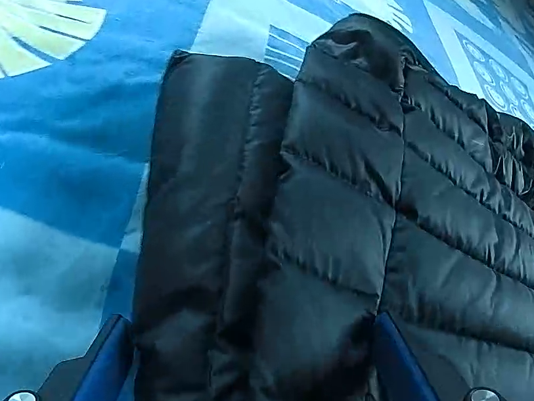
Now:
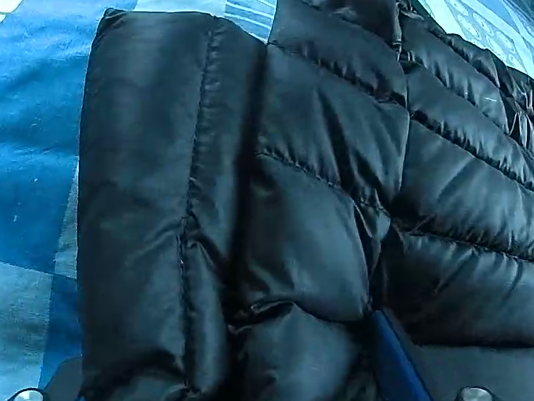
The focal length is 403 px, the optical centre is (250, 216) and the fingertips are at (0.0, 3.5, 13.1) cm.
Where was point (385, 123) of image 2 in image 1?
[385, 145]
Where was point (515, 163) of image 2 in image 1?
[491, 197]
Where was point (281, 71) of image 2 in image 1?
[304, 100]
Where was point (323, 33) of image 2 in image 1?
[339, 76]
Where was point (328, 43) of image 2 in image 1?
[341, 83]
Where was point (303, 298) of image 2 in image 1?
[316, 281]
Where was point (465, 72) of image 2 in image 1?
[457, 118]
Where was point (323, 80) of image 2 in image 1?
[337, 109]
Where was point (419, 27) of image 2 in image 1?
[420, 78]
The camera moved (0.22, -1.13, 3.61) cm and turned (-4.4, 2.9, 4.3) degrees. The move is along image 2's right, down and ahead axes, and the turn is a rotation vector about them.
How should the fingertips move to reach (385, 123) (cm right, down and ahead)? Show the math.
In image 1: (385, 145)
Lens distortion: small
Corrected for the turn = (385, 145) rotated by (4.4, -2.9, -4.3) degrees = (358, 105)
Parallax in x = 358 - 385 = -27 px
Pixels from centre = 358 - 250 = 108 px
Depth = (focal length * move right - pixels from centre * move ahead) / parallax = (403 * 0.22 - 108 * 3.61) / (-27) = (88.66 - 389.88) / (-27) = -301.22 / (-27) = 11.2 cm
Right of the camera ≈ 3.9 cm
Down from the camera ≈ -2.7 cm
Offset = (right, down, depth) - fingertips = (3.9, -2.7, 11.2) - (0.0, 3.5, 13.1) = (3.9, -6.2, -1.9) cm
If I closed now, would that point be between the fingertips? no
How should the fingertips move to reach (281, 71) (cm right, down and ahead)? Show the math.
In image 1: (304, 100)
Lens distortion: small
Corrected for the turn = (304, 100) rotated by (4.4, -2.9, -4.3) degrees = (274, 63)
Parallax in y = 63 - 71 = -8 px, too small to triangulate
Depth ≈ 11.1 cm
Right of the camera ≈ 0.9 cm
Down from the camera ≈ -4.2 cm
Offset = (right, down, depth) - fingertips = (0.9, -4.2, 11.1) - (0.0, 3.5, 13.1) = (0.9, -7.7, -2.0) cm
If I closed now, would that point be between the fingertips? no
